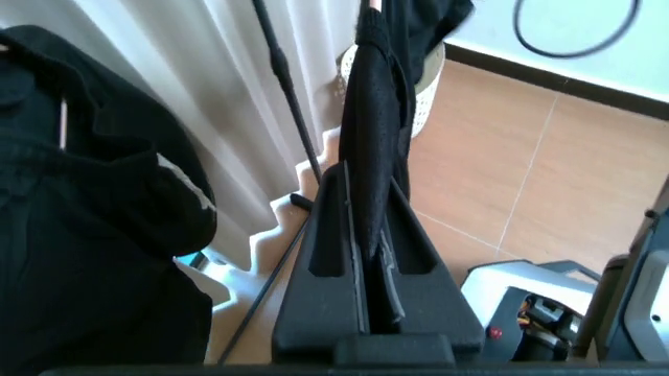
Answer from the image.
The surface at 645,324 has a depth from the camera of 35 cm.
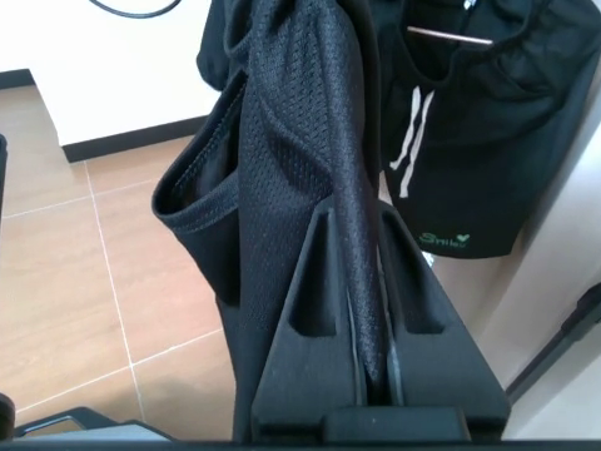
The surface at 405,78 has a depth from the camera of 51 cm.
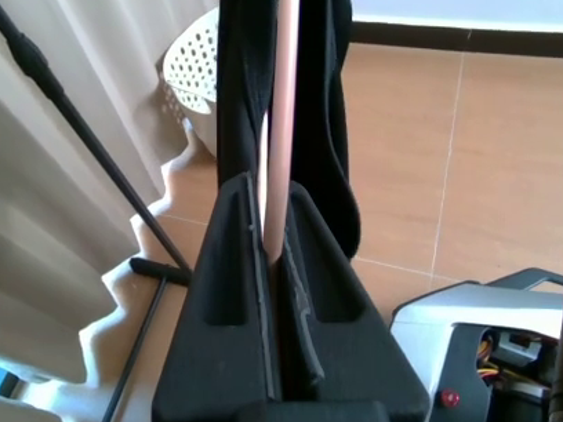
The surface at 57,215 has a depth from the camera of 90 cm.
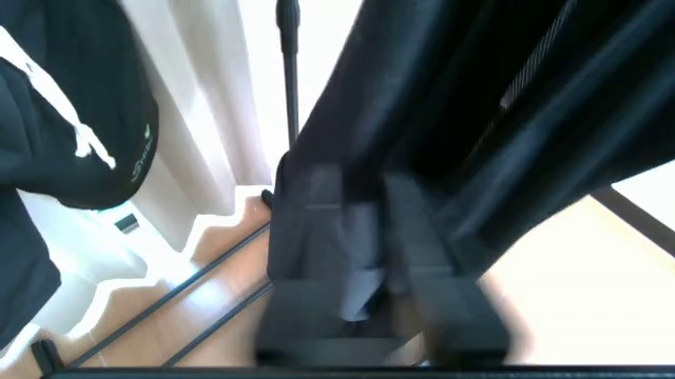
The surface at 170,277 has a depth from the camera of 104 cm.
